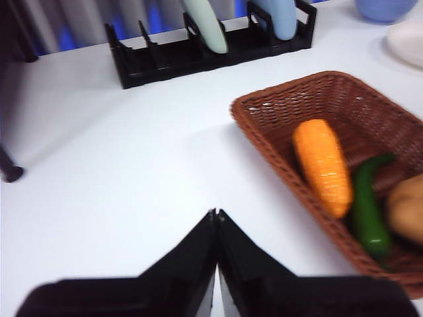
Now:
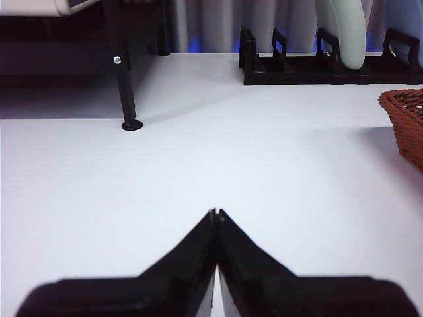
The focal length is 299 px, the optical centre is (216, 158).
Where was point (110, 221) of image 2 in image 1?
[13, 292]
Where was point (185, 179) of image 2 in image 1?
[75, 225]
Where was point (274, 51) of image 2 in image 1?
[147, 42]
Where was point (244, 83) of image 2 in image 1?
[123, 87]
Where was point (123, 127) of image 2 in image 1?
[4, 180]
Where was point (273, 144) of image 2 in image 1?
[154, 161]
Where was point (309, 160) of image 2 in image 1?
[185, 171]
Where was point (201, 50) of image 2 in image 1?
[74, 43]
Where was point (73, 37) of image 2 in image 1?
out of view
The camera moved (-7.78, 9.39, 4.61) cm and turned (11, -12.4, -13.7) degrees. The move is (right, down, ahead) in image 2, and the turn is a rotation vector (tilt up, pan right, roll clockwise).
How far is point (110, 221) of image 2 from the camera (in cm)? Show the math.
Match in image 1: (13, 292)
Lens distortion: small
Without the rotation = (13, 292) rotated by (-11, 12.4, 13.7) degrees = (53, 300)
Disparity in y = 300 − 221 = 79 px
Pixels from centre = 300 − 158 = 142 px
Depth = (focal length × move down − pixels from centre × move ahead) ÷ disparity = (299 × 9.39 − 142 × 4.61) ÷ 79 = (2807.61 − 654.62) ÷ 79 = 2152.99 ÷ 79 = 27.3 cm
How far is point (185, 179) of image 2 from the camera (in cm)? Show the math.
Match in image 1: (75, 225)
Lens distortion: small
Without the rotation = (75, 225) rotated by (-11, 12.4, 13.7) degrees = (125, 252)
Disparity in y = 252 − 179 = 73 px
Pixels from centre = 252 − 158 = 94 px
Depth = (focal length × move down − pixels from centre × move ahead) ÷ disparity = (299 × 9.39 − 94 × 4.61) ÷ 73 = (2807.61 − 433.34) ÷ 73 = 2374.27 ÷ 73 = 32.5 cm
